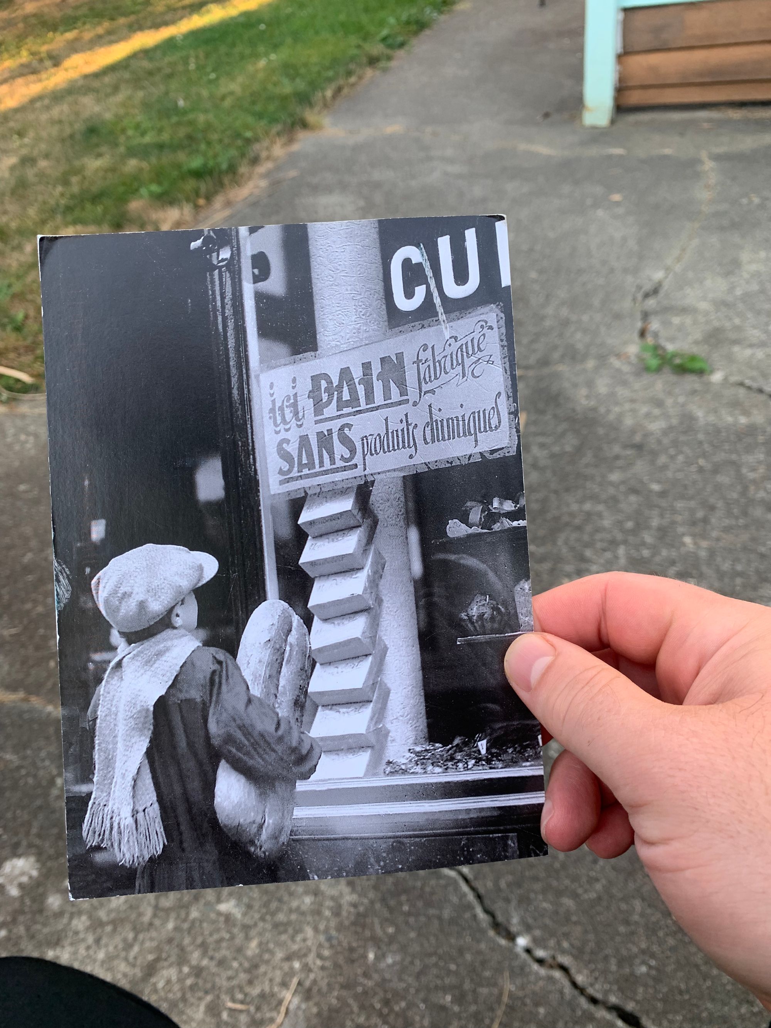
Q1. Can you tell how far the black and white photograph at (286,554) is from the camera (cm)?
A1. 24.0cm

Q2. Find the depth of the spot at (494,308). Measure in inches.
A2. 9.0in

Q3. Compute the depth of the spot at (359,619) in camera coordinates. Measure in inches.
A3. 9.6in

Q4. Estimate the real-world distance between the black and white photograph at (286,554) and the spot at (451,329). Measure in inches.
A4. 2.5in

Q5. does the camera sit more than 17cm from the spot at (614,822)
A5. yes

